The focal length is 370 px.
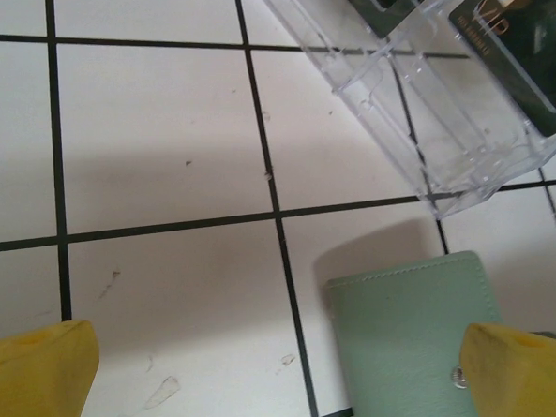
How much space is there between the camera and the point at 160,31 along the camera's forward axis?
198 mm

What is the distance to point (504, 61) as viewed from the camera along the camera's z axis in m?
0.192

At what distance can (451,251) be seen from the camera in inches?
8.65

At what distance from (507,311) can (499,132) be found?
106 millimetres

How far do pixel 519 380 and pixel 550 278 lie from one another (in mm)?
208

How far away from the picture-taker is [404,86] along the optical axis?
238 millimetres

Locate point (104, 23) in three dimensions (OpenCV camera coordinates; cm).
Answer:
(-9.0, -9.6, 18.9)

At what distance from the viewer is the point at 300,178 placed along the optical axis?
0.660 ft

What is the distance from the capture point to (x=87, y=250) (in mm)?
160

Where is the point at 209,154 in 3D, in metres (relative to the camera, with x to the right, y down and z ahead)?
(-0.035, -0.028, 0.189)

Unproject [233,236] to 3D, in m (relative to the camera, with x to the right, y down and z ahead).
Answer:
(-0.022, 0.014, 0.182)

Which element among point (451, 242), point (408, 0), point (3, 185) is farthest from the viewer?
point (451, 242)

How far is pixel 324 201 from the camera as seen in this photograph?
0.202 meters

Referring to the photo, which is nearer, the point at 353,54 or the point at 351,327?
the point at 351,327

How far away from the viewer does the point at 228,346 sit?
16.8 cm

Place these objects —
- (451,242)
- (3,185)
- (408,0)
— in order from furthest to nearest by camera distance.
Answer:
(451,242) > (408,0) > (3,185)

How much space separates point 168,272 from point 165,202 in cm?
3.3

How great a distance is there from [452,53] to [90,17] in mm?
195

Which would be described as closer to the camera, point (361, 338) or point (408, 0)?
point (361, 338)

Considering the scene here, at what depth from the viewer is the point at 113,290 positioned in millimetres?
160

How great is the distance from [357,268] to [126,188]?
123mm

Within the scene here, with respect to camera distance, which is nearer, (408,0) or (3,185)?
(3,185)

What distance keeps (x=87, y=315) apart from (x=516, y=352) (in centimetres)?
15.2
